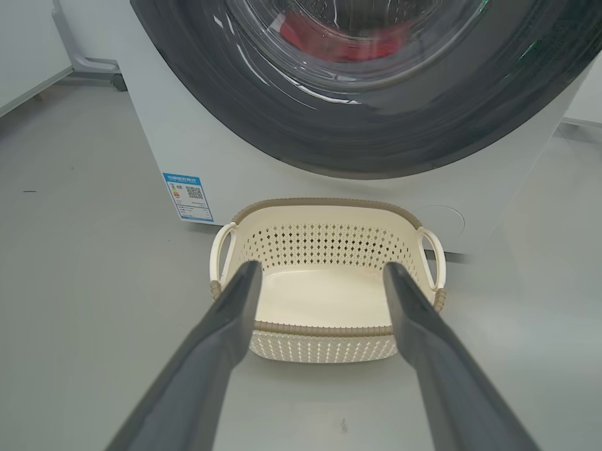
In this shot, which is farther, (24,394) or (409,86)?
(24,394)

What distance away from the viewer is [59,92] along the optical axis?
1159 millimetres

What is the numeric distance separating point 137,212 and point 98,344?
0.306 metres

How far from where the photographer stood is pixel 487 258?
1.936 ft

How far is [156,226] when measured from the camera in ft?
2.175

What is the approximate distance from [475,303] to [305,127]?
41.9 cm

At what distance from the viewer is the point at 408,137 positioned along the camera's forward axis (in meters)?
0.371

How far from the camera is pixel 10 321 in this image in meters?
0.504

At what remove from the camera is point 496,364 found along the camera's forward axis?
43.3cm

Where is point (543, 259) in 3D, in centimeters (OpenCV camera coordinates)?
(50.7, 6.9, 58.9)

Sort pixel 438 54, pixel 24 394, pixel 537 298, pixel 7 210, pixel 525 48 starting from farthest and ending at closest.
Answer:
1. pixel 7 210
2. pixel 537 298
3. pixel 24 394
4. pixel 438 54
5. pixel 525 48

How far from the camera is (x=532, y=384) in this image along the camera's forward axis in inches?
16.09

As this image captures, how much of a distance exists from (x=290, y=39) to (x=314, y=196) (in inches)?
8.96

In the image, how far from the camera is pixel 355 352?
1.255 feet

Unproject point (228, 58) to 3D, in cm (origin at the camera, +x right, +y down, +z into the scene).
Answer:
(-8.4, -19.6, 37.3)

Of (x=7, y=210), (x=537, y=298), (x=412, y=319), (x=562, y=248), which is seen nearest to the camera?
(x=412, y=319)

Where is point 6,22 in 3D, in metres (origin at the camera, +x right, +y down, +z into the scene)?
(-0.813, -0.564, 0.877)

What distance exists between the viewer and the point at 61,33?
3.440ft

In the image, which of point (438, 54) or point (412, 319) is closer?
point (412, 319)

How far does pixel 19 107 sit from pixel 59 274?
85.0cm

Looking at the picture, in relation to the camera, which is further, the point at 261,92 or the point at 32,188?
the point at 32,188

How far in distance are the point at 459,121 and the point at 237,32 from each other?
279 mm

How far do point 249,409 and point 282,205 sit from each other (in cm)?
29.1
